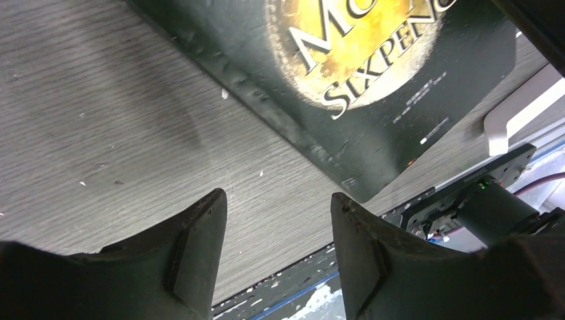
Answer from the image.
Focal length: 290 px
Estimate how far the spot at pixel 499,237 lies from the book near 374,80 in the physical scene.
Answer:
roughly 263 millimetres
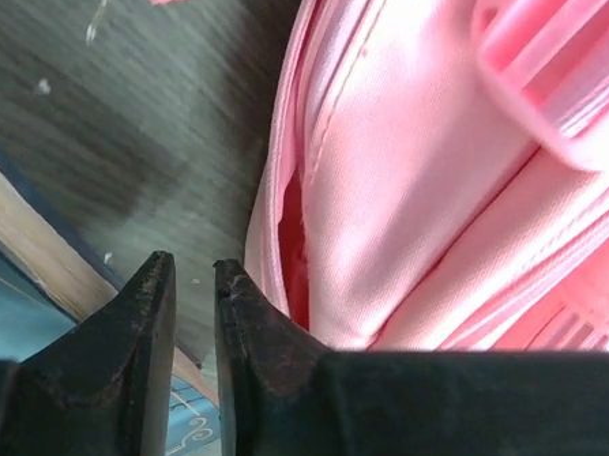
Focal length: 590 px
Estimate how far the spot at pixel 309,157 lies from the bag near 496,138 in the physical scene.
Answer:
roughly 36 millimetres
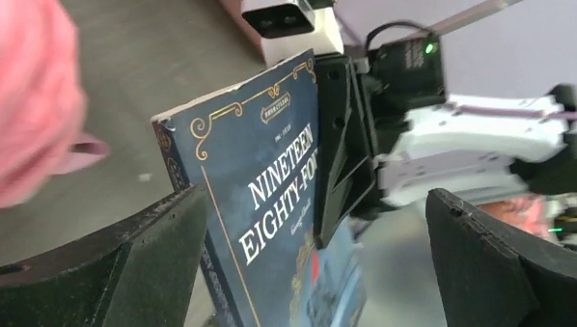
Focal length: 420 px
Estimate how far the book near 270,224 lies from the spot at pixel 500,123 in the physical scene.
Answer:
roughly 324 millimetres
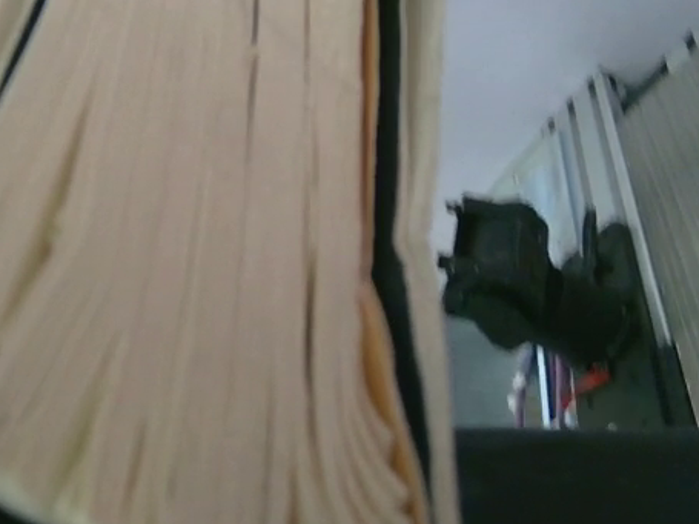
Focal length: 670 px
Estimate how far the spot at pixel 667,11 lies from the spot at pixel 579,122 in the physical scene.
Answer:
roughly 122 millimetres
